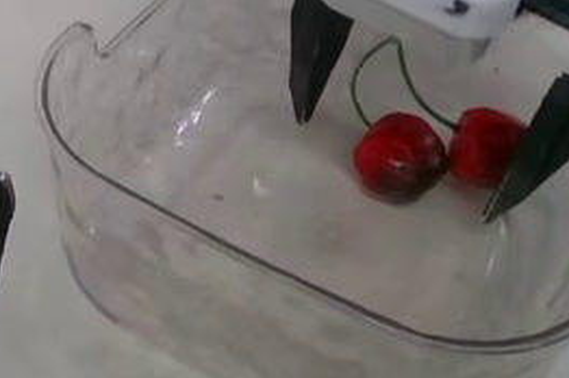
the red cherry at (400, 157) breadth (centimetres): 3.0
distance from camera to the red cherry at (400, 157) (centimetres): 27.9
